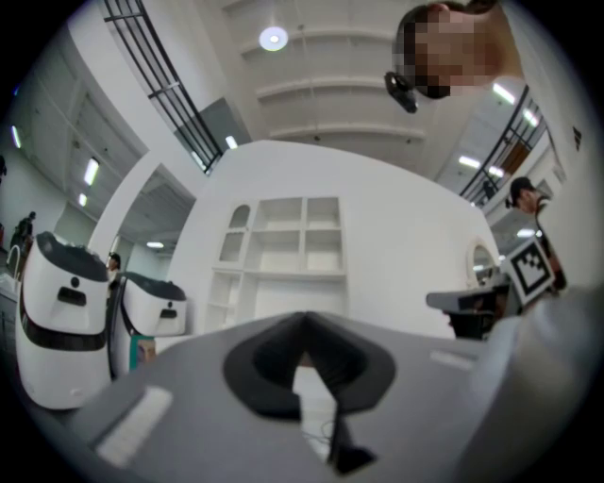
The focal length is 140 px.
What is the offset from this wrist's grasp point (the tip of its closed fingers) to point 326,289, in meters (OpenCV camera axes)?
(0.161, 0.299, 0.915)

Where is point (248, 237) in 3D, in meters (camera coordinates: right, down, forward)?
(-0.408, -0.036, 1.018)

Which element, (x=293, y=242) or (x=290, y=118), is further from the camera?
(x=290, y=118)

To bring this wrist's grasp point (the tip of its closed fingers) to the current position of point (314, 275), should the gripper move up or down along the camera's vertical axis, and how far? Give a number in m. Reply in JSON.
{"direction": "down", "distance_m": 0.162}

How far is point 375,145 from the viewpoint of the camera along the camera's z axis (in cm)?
432.6

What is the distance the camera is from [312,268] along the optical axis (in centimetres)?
110.2

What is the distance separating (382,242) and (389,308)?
531mm

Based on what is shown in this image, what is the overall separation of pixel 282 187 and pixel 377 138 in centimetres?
490.2

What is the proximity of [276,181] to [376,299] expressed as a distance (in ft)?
5.20

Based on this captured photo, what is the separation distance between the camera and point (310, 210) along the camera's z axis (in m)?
1.25

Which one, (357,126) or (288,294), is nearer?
(288,294)

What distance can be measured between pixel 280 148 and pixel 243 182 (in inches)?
33.16

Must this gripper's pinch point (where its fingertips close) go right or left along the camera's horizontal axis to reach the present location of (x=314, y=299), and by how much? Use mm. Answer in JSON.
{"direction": "right", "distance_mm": 75}

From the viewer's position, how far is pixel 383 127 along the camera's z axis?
3.71m

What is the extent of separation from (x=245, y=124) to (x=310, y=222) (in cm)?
366.6

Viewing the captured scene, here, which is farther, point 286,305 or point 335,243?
point 335,243

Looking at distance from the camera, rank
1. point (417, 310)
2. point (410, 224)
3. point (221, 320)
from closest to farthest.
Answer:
point (417, 310)
point (221, 320)
point (410, 224)

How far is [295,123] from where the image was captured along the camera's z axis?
4024 millimetres

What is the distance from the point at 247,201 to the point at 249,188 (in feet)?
1.91

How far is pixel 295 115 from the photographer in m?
3.78

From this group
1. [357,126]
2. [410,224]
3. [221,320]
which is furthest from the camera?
[357,126]

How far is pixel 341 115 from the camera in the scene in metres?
3.69

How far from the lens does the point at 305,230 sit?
38.79 inches

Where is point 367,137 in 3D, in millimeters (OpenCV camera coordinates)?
(2257, -3707, 4087)

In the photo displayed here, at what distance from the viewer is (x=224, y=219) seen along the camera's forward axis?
1.49 meters

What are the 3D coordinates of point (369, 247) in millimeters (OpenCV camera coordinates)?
(544, 46, 1109)

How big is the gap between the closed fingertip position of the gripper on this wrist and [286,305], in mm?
1006
